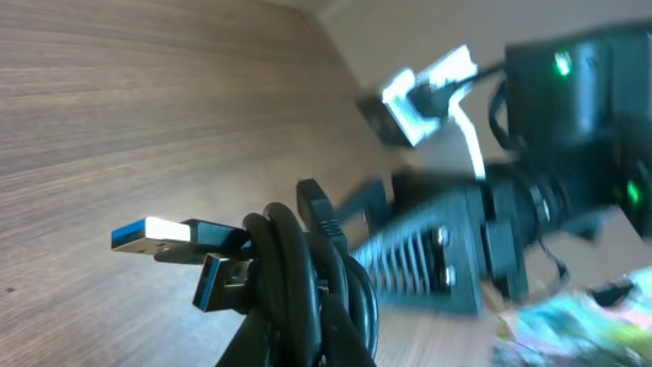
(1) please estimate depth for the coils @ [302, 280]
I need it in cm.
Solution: 8.2cm
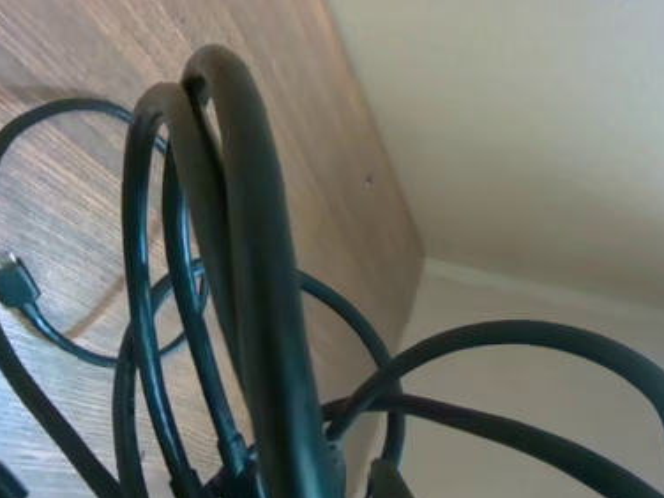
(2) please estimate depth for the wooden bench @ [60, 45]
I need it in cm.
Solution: 26.2cm
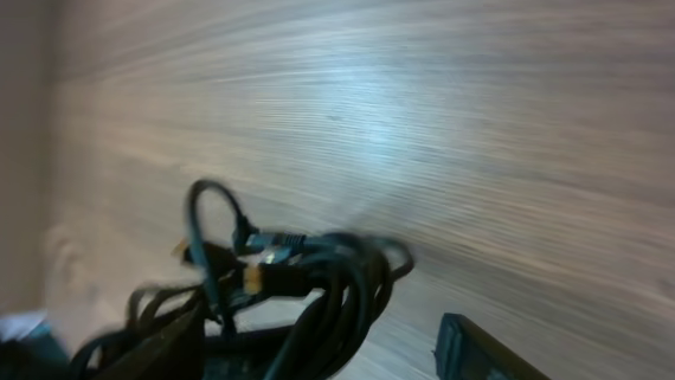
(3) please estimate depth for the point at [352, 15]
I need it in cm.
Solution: 27.9cm
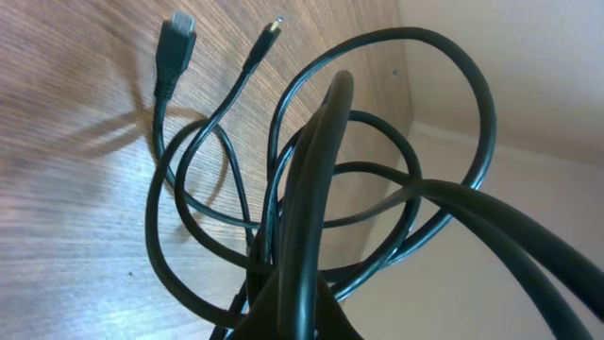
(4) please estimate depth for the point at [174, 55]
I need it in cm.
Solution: 16.1cm
